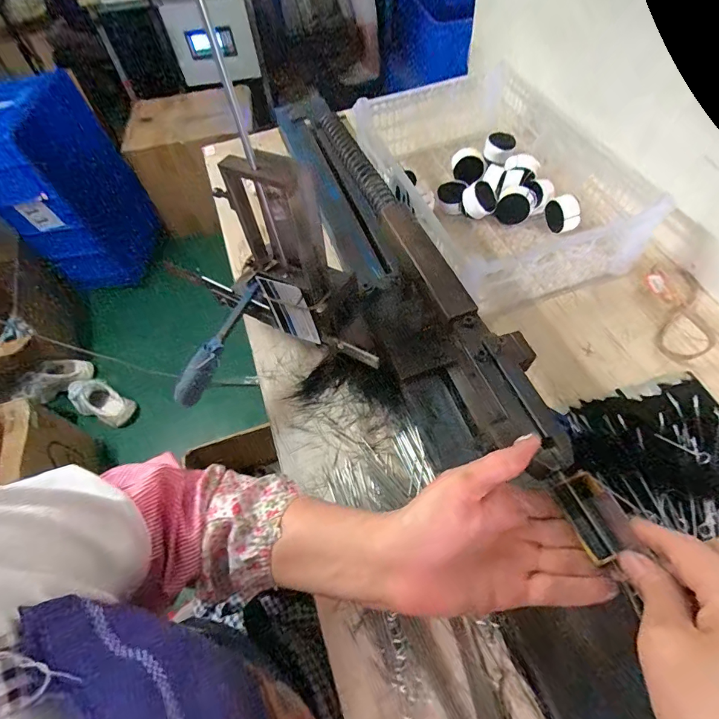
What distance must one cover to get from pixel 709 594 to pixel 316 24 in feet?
7.467

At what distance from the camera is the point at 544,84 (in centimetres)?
62.8

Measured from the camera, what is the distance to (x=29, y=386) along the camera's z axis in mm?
1260

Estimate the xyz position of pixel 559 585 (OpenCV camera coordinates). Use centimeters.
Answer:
(12.5, 14.2, 25.0)

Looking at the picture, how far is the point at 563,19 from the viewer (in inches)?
22.79

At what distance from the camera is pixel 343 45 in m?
1.946

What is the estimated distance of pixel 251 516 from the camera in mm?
292

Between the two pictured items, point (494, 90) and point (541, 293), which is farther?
point (494, 90)

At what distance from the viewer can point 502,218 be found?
0.609m

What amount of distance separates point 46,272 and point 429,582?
1.416 m

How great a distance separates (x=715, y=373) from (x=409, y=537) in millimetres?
462

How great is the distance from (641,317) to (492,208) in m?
0.257

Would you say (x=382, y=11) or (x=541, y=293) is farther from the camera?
(x=382, y=11)

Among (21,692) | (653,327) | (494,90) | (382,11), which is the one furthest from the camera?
(382,11)

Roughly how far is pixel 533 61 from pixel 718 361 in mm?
514

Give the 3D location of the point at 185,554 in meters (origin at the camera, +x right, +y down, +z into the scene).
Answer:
(-0.128, 0.144, 0.294)

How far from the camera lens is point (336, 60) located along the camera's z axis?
203.5 cm

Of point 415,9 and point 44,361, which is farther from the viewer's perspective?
point 415,9

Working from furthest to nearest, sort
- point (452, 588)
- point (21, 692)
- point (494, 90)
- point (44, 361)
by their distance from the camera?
point (44, 361) > point (494, 90) > point (452, 588) > point (21, 692)

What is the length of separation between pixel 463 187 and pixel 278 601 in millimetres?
621

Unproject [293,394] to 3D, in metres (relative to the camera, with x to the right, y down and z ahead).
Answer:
(-0.083, 0.044, 0.503)

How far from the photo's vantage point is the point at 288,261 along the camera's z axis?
379 millimetres

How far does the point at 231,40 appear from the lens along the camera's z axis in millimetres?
1379
